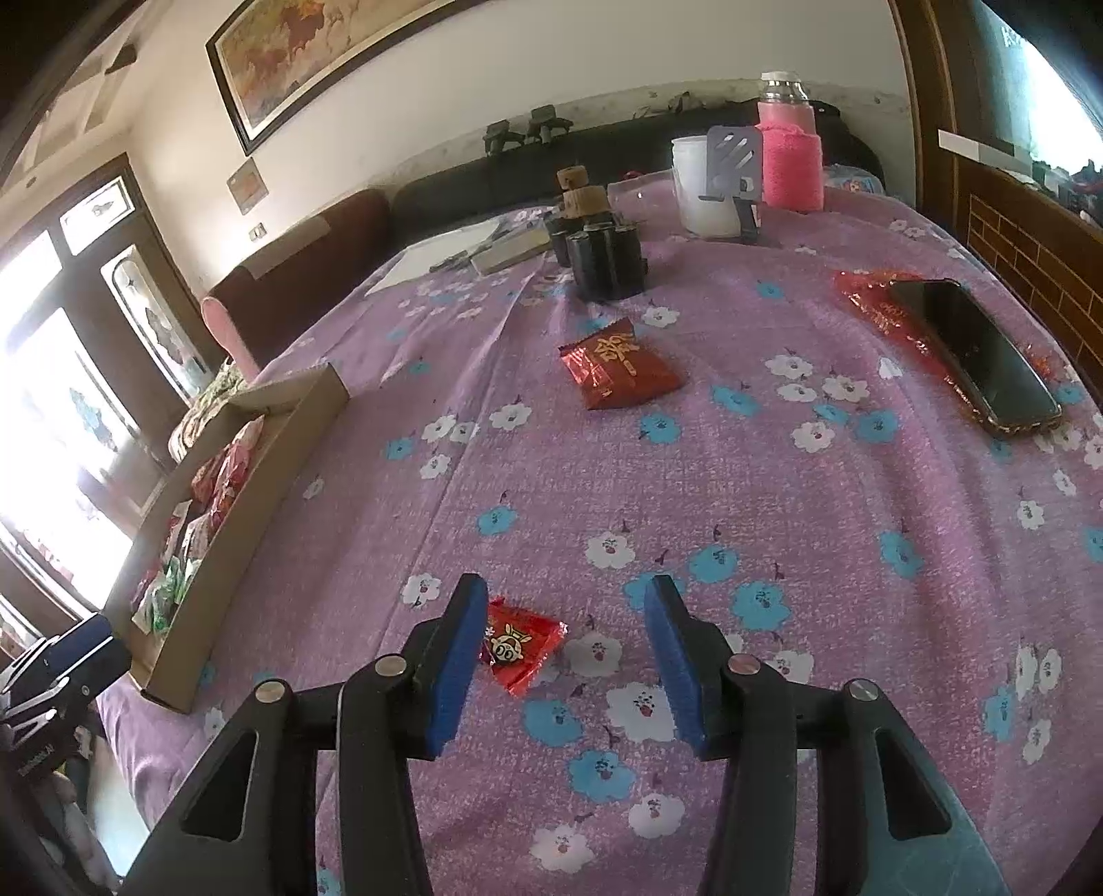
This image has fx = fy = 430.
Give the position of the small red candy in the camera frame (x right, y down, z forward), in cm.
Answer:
(-1.3, 6.0, 14.1)
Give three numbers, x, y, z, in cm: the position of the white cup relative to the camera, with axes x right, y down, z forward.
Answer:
(13.1, -27.2, 32.0)
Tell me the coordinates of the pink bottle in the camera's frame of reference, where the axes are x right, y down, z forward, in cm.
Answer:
(25.5, -35.7, 32.3)
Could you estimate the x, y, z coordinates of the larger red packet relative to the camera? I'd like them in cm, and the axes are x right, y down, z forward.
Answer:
(3.2, -5.8, 22.7)
